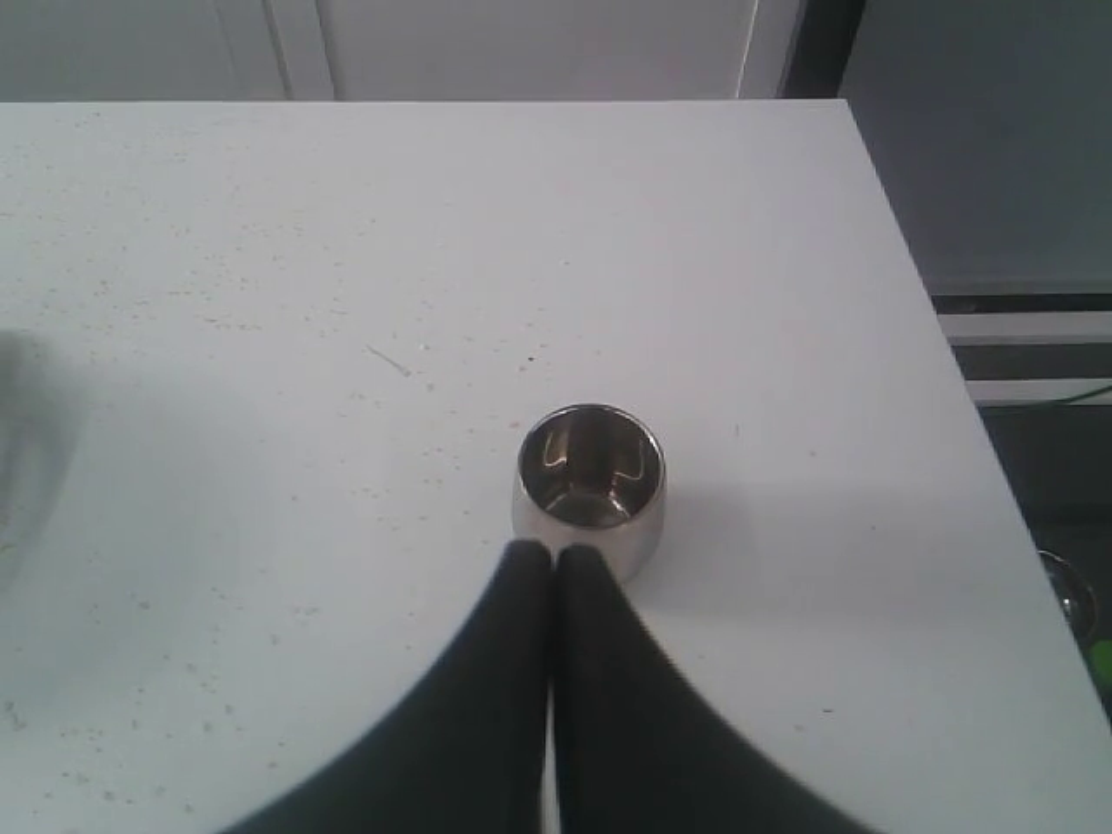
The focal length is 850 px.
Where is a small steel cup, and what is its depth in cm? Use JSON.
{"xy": [588, 485], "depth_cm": 44.3}
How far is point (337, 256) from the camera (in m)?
0.574
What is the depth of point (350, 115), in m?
0.669
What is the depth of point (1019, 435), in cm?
113.6
